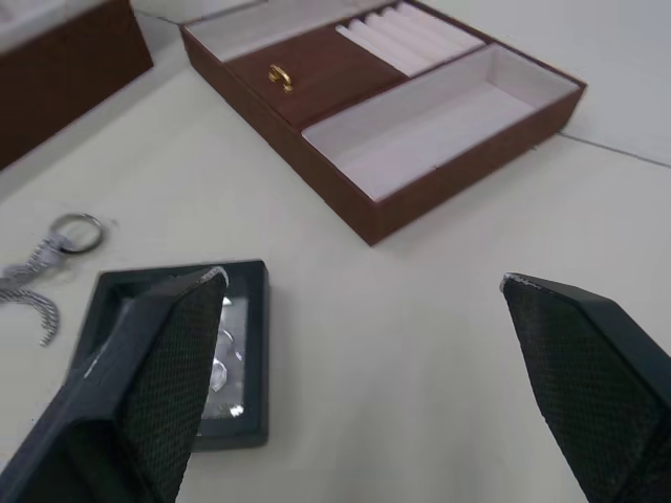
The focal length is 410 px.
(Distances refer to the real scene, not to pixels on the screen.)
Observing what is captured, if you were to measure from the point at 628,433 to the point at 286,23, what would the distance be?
1.077 ft

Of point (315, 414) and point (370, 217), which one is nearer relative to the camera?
point (315, 414)

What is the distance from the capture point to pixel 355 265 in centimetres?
18.4

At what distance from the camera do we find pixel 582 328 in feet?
0.236

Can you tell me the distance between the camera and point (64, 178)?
0.227 meters

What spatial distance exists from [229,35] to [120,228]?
173 mm

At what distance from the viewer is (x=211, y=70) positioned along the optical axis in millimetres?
266

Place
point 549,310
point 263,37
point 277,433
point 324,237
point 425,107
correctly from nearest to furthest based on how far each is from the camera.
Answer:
point 549,310 < point 277,433 < point 324,237 < point 425,107 < point 263,37

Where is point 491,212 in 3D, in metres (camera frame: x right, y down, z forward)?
(0.077, -0.019, 0.201)

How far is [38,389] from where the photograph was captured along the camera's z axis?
153 mm

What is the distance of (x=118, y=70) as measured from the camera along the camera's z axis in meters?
0.274

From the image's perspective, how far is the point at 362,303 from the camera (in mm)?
171

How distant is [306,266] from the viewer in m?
0.184

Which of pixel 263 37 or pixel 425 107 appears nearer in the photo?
pixel 425 107

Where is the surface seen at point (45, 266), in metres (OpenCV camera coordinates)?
(-0.132, 0.007, 0.187)

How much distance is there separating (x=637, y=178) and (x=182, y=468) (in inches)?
9.63

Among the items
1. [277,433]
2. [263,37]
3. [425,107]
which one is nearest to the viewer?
[277,433]

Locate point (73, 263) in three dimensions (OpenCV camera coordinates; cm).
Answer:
(-12.1, 0.6, 19.0)

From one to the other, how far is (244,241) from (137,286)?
5.0cm

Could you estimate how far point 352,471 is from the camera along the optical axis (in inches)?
5.22

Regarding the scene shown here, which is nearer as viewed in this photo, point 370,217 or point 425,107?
point 370,217

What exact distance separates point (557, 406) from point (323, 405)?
8.5 cm

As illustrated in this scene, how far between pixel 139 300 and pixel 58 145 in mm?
231
